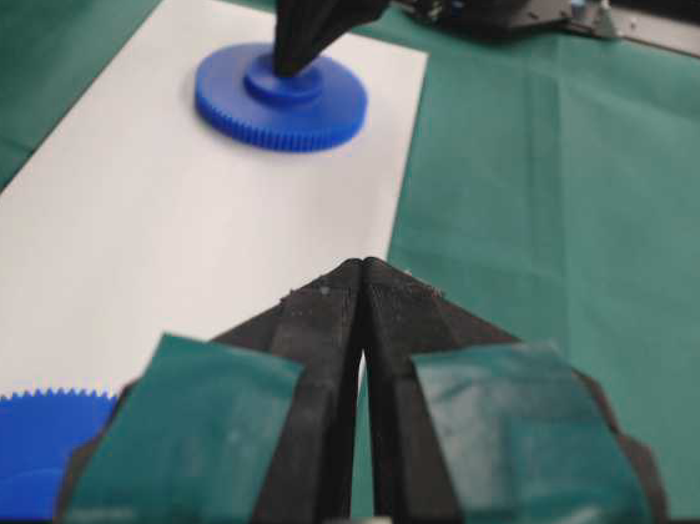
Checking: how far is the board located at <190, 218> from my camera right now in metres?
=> 0.451
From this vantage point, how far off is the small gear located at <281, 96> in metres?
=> 0.522
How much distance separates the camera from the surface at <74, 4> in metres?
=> 0.612
